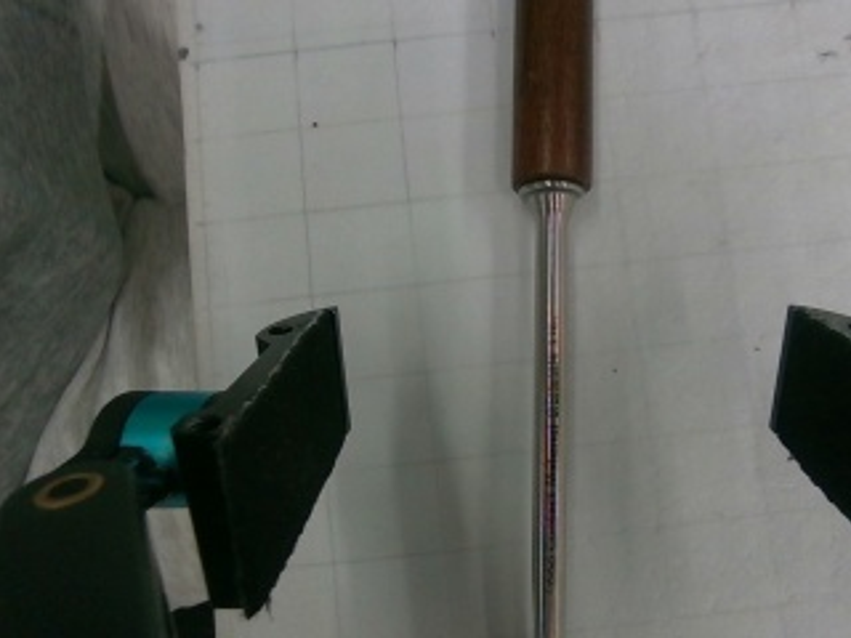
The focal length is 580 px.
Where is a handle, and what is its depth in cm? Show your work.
Position in the image: (551, 131)
Endpoints: (517, 95), (589, 95)
Size in the image = 589 - 517 = 72 px
Real size ≈ 1.6 cm
Distance from the camera = focal length · real size / size in the image = 580 · 1.6 / 72 = 12.9 cm
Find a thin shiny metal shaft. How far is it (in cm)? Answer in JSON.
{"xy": [549, 195], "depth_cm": 12.5}
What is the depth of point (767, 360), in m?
0.129
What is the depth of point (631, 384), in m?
0.128
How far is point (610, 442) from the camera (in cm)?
12.7
